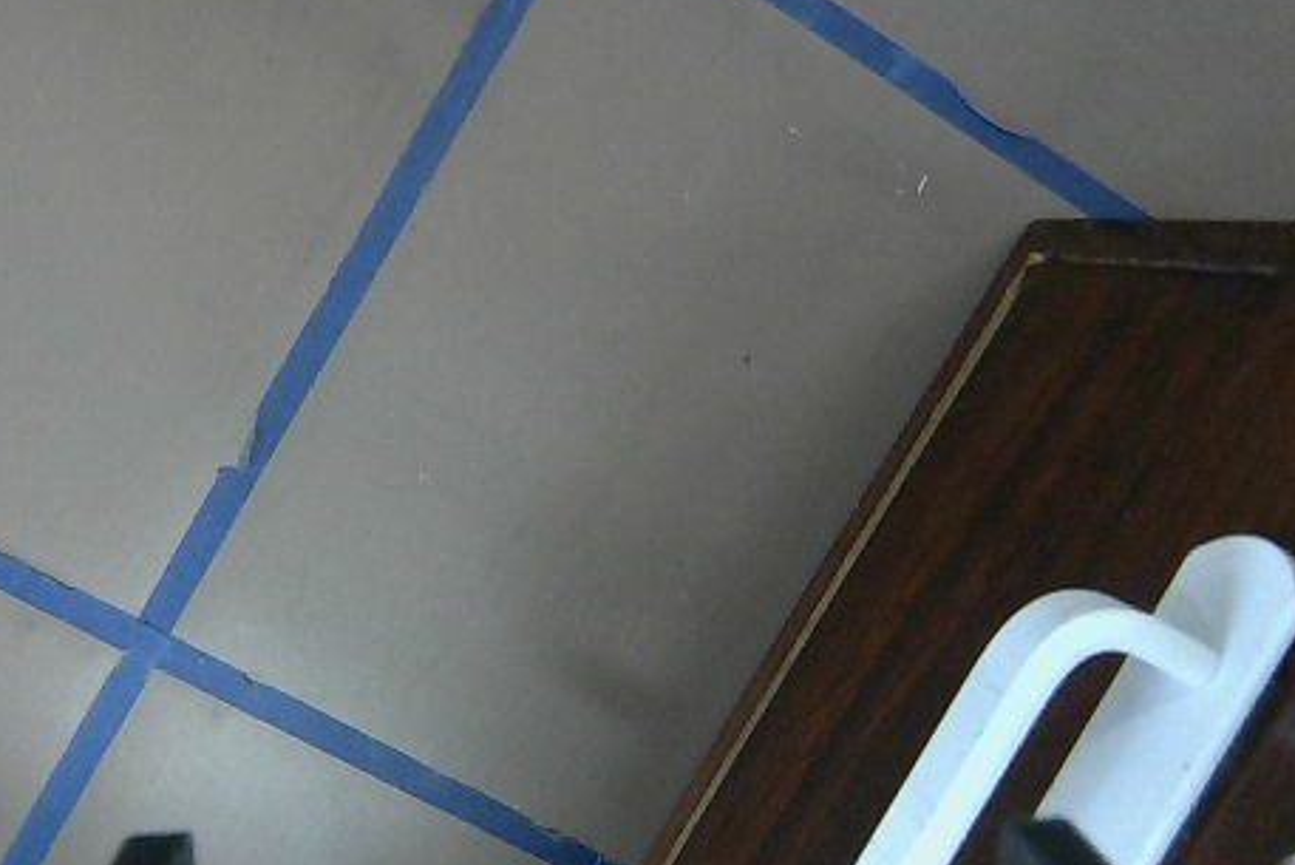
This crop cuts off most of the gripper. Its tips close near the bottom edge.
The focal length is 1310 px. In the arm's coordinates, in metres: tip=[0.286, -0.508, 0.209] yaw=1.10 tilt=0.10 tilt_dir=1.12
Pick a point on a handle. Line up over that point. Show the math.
Handle: at (1205, 653)
Where the gripper would land: (459, 512)
Offset right in the image ≈ 0.114 m
Offset up in the image ≈ 0.004 m
Image right, in the arm's axes = (cos(yaw), sin(yaw)) = (cos(1.10), sin(1.10)) = (0.454, 0.891)
Image up, in the arm's axes = (-sin(yaw), cos(yaw)) = (-0.891, 0.454)
Move = offset right × image right + offset up × image up = 0.114 × (0.454, 0.891) + 0.004 × (-0.891, 0.454) = (0.048, 0.103) m
Target = tip + move = (0.286, -0.508) + (0.048, 0.103) = (0.334, -0.405) m
Length of the move = √(0.048² + 0.103²) = 0.114 m
Lined up before moving (within 0.02 m)? 0.114 ≥ 0.02, so no
